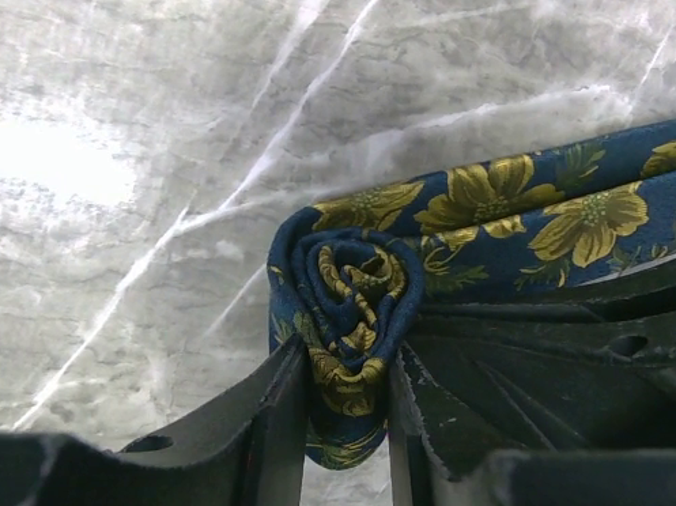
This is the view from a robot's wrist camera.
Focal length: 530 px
Q1. How far should you strafe to line up with the fabric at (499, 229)?
A1. 1.9 inches right

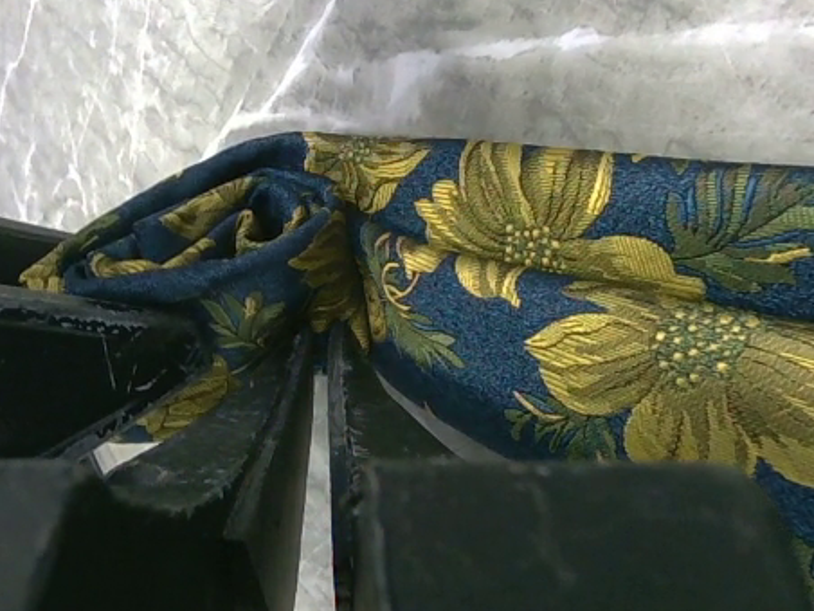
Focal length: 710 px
Q2. How far should you strafe to line up with the fabric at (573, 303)?
A2. 1.5 inches right

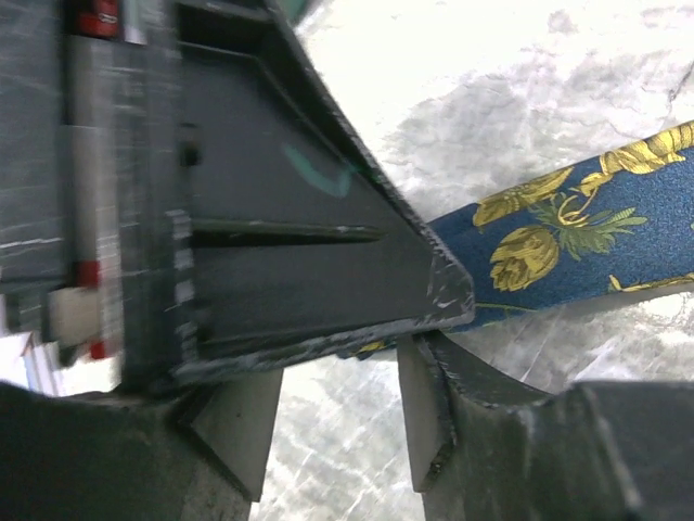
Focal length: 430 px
Q3. How far should you strafe to line up with the fabric at (599, 227)?
A3. 3.1 inches right

